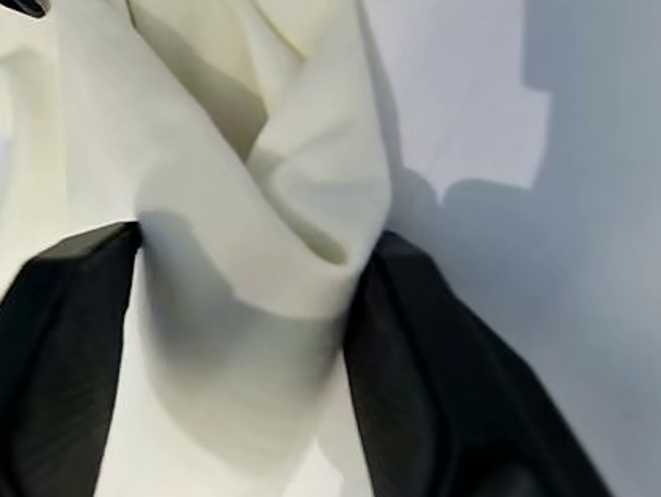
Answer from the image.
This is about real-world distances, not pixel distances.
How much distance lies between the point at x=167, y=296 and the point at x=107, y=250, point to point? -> approx. 1.8cm
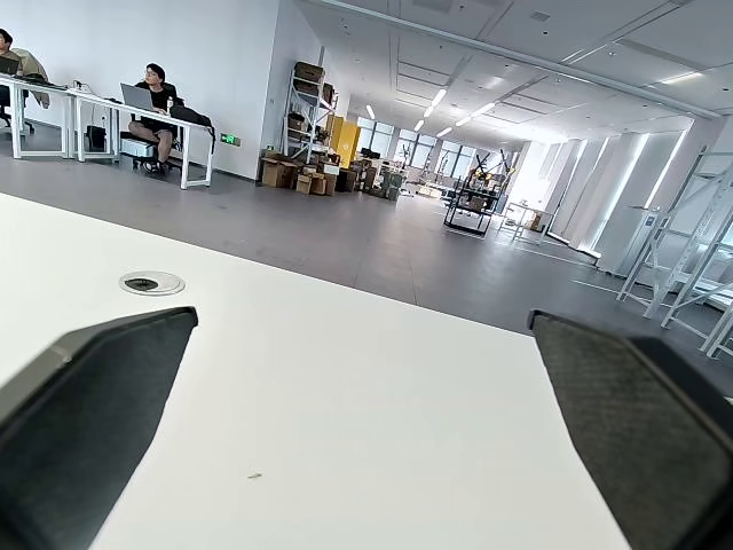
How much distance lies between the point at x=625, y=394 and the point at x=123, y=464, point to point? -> approx. 9.7cm
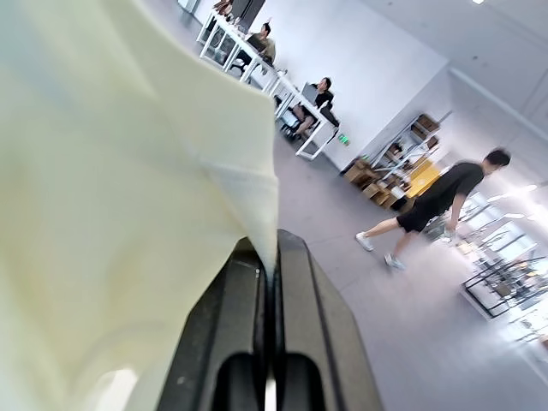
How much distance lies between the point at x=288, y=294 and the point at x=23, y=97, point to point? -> approx. 15.5cm
